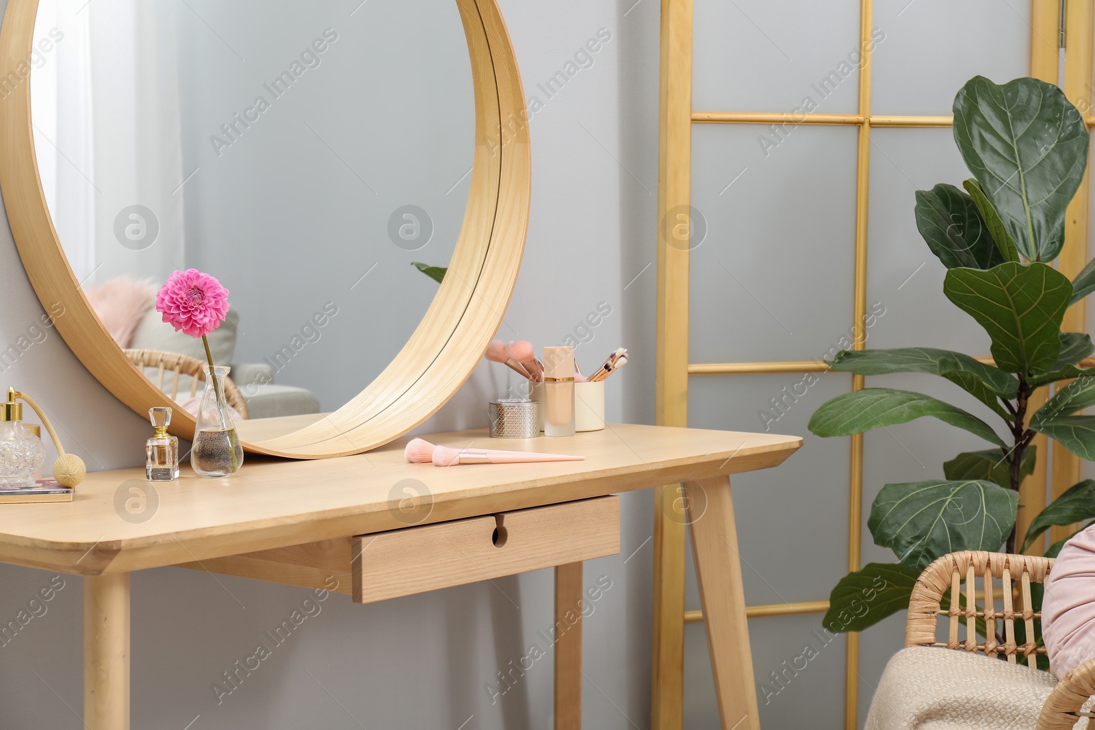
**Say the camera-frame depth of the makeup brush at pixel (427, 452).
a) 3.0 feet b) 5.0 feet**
b) 5.0 feet

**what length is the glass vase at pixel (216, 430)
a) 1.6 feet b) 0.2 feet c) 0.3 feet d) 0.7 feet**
c) 0.3 feet

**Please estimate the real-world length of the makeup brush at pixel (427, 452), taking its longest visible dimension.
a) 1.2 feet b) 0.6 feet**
b) 0.6 feet

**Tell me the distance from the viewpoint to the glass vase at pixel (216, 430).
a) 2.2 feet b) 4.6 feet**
b) 4.6 feet

